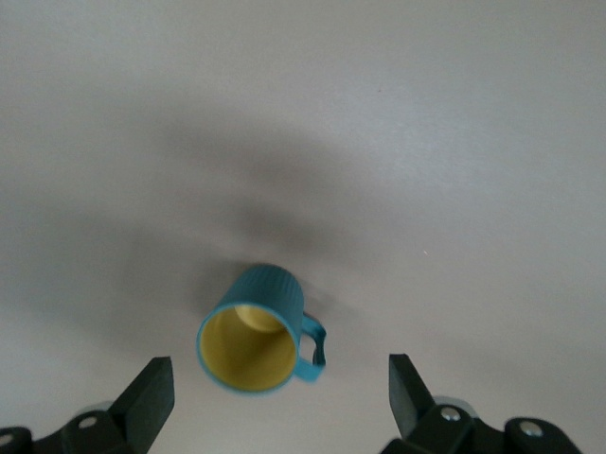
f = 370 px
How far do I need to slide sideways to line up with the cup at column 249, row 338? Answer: 1.7 inches left
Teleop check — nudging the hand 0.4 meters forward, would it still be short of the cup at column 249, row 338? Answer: no
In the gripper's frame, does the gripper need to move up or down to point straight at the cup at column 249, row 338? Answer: down
